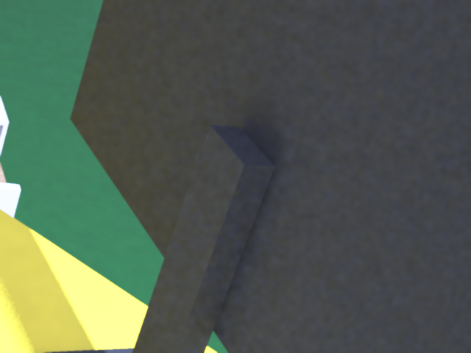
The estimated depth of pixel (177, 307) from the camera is 835 millimeters.
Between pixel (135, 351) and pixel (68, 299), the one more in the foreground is pixel (135, 351).
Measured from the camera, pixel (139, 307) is 1084 millimeters away.
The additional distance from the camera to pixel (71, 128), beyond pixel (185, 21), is 2618 millimeters.
